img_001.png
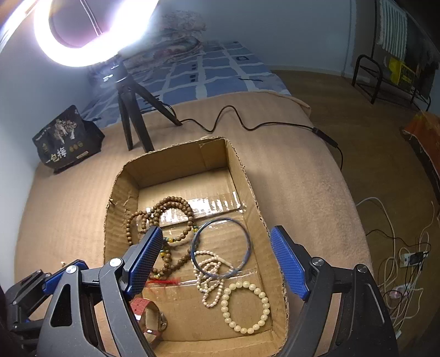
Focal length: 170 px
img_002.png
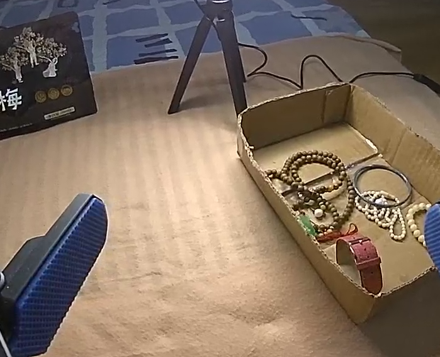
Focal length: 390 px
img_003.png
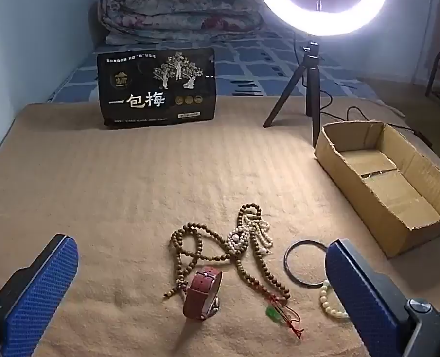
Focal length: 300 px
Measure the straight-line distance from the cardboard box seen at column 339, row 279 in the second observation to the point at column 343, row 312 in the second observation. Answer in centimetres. about 4.9 centimetres
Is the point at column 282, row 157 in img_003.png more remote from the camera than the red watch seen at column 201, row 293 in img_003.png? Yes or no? yes
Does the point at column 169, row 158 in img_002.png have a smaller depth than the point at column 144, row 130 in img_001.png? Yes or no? no
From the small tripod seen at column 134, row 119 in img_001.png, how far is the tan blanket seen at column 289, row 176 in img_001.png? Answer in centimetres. about 26.3 centimetres
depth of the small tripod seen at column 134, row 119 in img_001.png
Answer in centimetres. about 24.1 centimetres
